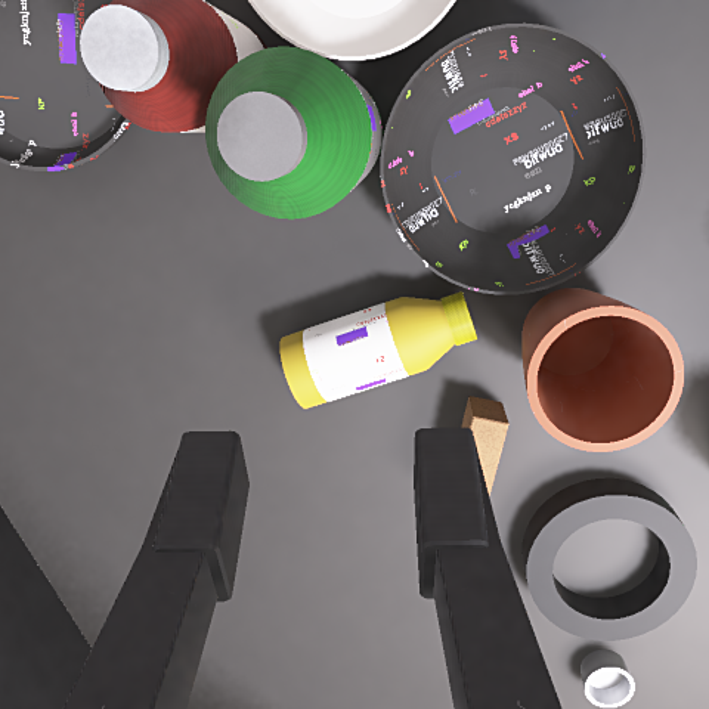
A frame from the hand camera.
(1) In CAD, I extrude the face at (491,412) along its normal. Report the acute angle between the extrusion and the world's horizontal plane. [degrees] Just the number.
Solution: 1
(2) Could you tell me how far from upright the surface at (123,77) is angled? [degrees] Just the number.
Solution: 90
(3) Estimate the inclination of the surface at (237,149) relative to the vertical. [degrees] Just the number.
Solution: 90
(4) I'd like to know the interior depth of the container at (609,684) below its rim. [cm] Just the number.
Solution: 1.5
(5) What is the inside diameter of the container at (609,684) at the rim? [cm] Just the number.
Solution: 2.9
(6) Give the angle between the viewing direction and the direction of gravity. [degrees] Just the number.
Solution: 18
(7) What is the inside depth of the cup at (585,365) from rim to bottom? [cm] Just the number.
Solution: 8.4
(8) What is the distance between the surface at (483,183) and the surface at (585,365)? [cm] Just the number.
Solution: 13.0
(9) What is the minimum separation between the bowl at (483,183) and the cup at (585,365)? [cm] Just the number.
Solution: 1.0
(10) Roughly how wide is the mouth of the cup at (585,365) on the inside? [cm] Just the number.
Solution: 6.9
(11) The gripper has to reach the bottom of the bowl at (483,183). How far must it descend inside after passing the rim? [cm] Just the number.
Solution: 4.5
